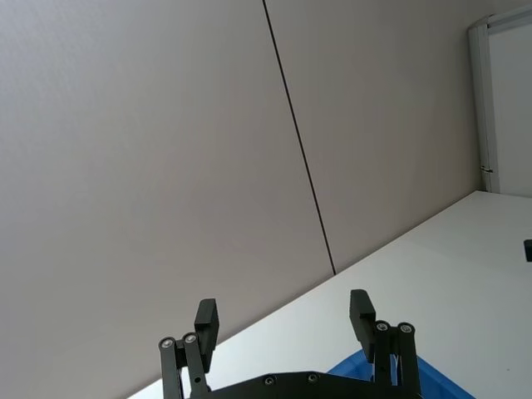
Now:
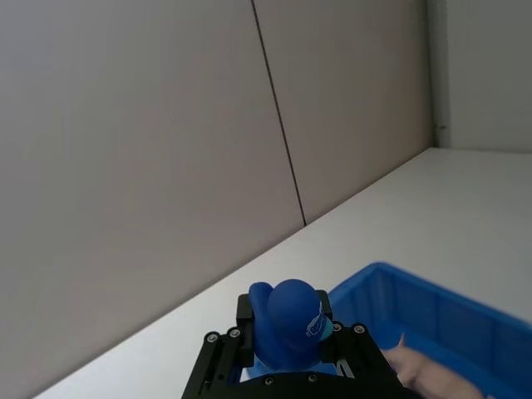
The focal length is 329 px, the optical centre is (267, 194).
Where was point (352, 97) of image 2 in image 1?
[385, 146]
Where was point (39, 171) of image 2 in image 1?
[89, 231]
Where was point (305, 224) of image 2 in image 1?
[334, 272]
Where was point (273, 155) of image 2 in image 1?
[301, 206]
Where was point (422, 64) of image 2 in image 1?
[467, 105]
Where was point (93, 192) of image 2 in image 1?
[133, 247]
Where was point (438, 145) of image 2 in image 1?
[485, 188]
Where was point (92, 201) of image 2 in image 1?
[132, 255]
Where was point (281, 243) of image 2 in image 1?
[308, 292]
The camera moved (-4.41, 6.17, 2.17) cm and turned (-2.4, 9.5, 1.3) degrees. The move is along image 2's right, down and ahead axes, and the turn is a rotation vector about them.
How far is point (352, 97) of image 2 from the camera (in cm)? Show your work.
In image 1: (385, 146)
Lens distortion: small
Without the rotation = (385, 146) rotated by (2.4, -9.5, -1.3) degrees = (326, 132)
Shift in y = 132 - 97 = 35 px
Pixels from centre = 132 - 194 = -62 px
Depth = (focal length * move down - pixels from centre * move ahead) / shift = (329 * 6.17 - (-62) * 2.17) / 35 = (2029.93 - (-134.54)) / 35 = 2164.47 / 35 = 61.8 cm
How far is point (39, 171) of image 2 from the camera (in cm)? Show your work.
In image 1: (89, 231)
Lens distortion: small
Without the rotation = (89, 231) rotated by (2.4, -9.5, -1.3) degrees = (13, 226)
Shift in y = 226 - 171 = 55 px
Pixels from centre = 226 - 194 = 32 px
Depth = (focal length * move down - pixels from centre * move ahead) / shift = (329 * 6.17 - 32 * 2.17) / 55 = (2029.93 - 69.44) / 55 = 1960.49 / 55 = 35.6 cm
